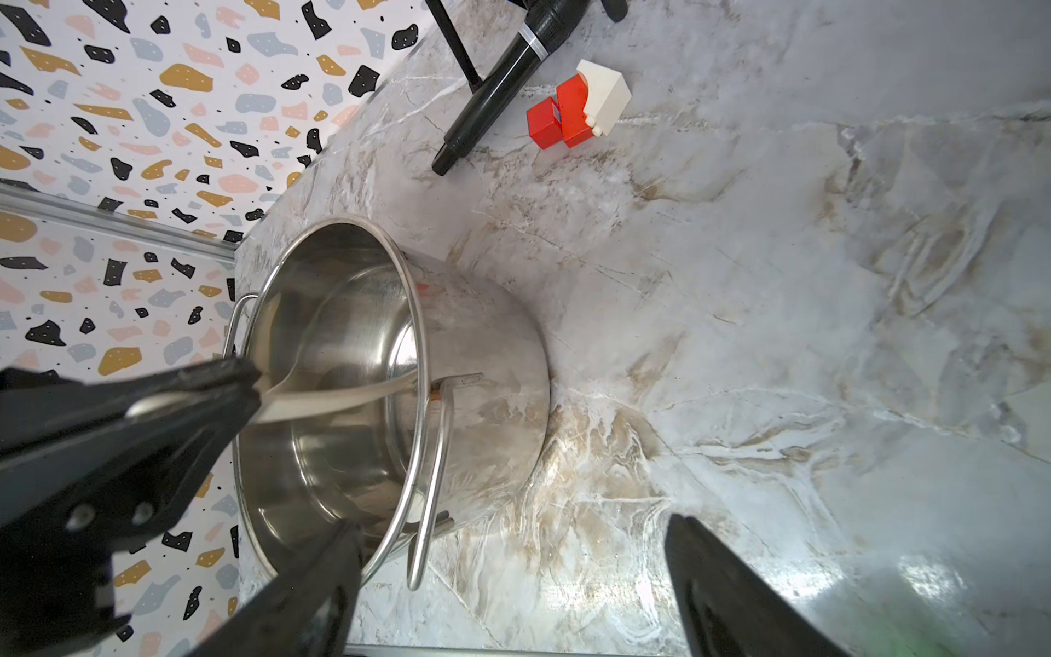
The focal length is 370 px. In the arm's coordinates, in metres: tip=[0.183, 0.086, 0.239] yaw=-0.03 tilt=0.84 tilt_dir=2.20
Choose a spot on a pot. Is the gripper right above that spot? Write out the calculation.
Pot: pixel (367, 311)
Going straight down, the gripper lands at: (688, 443)
Offset right in the picture: about -0.305 m
Offset up in the picture: about 0.114 m
Picture right, in the arm's axes = (cos(yaw), sin(yaw)) = (cos(-0.03), sin(-0.03)) = (1.000, -0.030)
Picture up, in the arm's axes = (-sin(yaw), cos(yaw)) = (0.030, 1.000)
Move = offset right * picture right + offset up * picture up = -0.305 * (1.000, -0.030) + 0.114 * (0.030, 1.000) = (-0.302, 0.123) m
New position = tip + move = (0.183, 0.086) + (-0.302, 0.123) = (-0.119, 0.209) m
Length of the move = sqrt((-0.302)^2 + 0.123^2) = 0.326 m
Lined up (within 0.02 m)? 0.326 >= 0.02, so no
